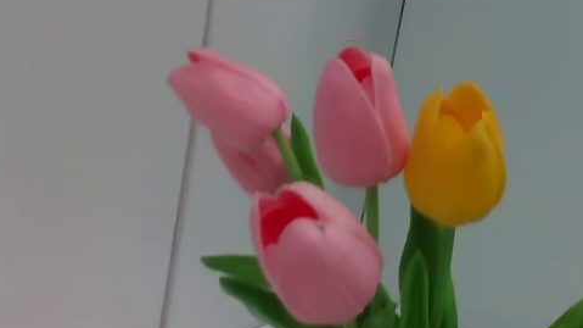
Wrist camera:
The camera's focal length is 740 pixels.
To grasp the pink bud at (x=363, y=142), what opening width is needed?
1.2 inches
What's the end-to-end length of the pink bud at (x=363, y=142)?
1.8 inches
